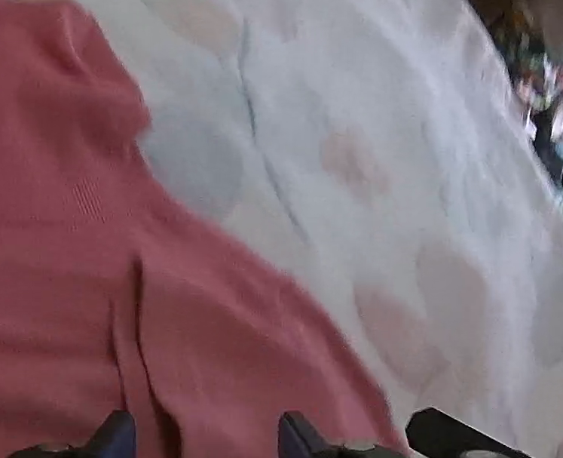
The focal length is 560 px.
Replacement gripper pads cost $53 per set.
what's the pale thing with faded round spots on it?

It's a wrinkled whitish sheet or similar fabric with a spot print.

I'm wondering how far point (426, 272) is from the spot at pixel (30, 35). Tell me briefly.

It comes to 32.0 cm.

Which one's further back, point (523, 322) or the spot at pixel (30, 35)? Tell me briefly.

Point (523, 322) sits farther back.

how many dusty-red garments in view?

Just one

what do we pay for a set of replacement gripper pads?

$53 per set

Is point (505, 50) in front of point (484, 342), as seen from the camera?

no

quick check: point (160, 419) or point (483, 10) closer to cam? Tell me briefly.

Point (160, 419) is closer.

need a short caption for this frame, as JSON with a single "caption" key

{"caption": "Dusty-red garment lying on a wrinkled, spotted pale fabric"}

